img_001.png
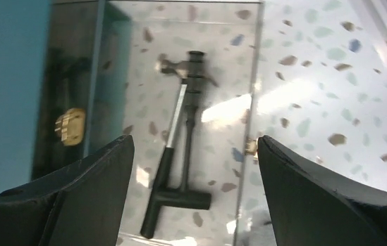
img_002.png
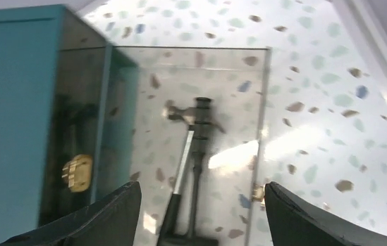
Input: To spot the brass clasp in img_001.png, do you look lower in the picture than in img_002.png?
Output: no
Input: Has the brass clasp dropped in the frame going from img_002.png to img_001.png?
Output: no
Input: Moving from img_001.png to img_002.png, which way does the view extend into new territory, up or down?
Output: up
